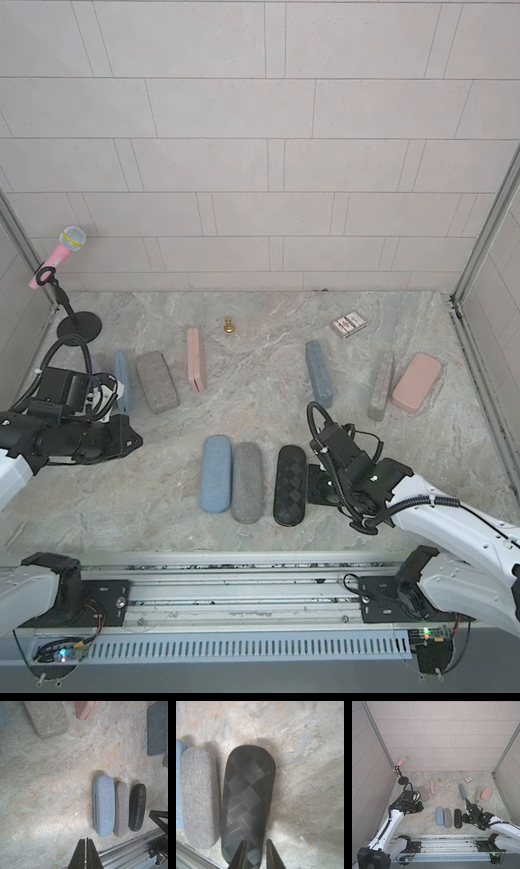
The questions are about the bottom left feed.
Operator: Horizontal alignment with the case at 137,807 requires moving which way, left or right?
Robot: right
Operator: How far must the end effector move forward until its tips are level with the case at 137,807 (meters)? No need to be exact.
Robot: approximately 0.18 metres
